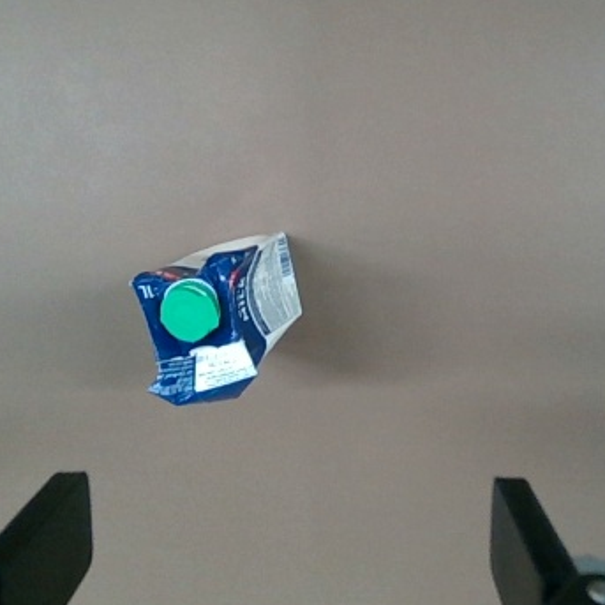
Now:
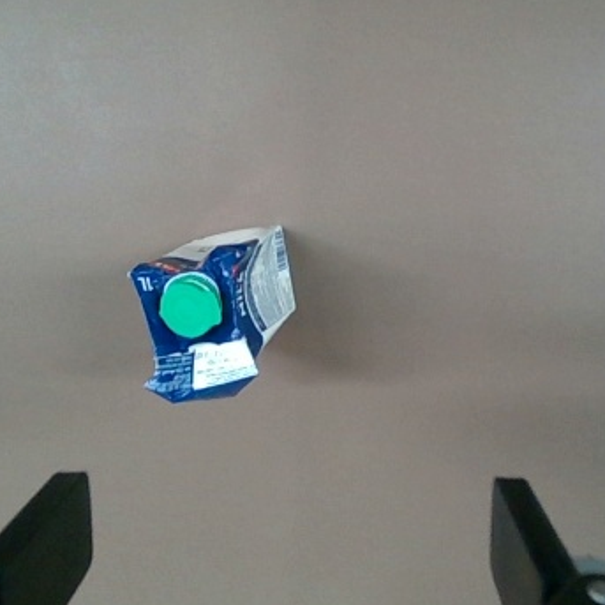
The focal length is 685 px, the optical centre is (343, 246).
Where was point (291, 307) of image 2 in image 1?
[298, 312]
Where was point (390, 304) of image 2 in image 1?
[395, 305]
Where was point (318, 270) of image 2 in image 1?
[322, 275]
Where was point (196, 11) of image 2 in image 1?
[194, 28]
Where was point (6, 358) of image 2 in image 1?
[25, 372]
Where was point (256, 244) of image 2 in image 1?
[256, 250]
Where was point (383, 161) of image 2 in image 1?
[381, 165]
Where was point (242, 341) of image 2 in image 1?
[240, 343]
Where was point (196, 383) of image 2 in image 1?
[198, 386]
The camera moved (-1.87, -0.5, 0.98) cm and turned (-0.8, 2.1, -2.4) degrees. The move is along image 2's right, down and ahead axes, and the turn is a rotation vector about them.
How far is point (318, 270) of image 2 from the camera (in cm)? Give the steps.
Same point in image 1: (322, 275)
Lens distortion: small
With the camera's turn undone = (322, 275) rotated by (0.8, -2.1, 2.4) degrees = (296, 264)
Disparity in x = 296 - 318 = -22 px
Pixels from centre = 296 - 343 = -47 px
Depth = (focal length × move right - pixels from centre × move ahead) / disparity = (685 × (-1.87) - (-47) × 0.98) / (-22) = (-1280.95 - (-46.06)) / (-22) = -1234.89 / (-22) = 56.1 cm
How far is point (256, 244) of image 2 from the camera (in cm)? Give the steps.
Same point in image 1: (256, 250)
Lens distortion: small
With the camera's turn undone = (256, 250) rotated by (0.8, -2.1, 2.4) degrees = (230, 236)
Disparity in x = 230 - 256 = -26 px
Pixels from centre = 230 - 343 = -113 px
Depth = (focal length × move right - pixels from centre × move ahead) / disparity = (685 × (-1.87) - (-113) × 0.98) / (-26) = (-1280.95 - (-110.74)) / (-26) = -1170.21 / (-26) = 45.0 cm
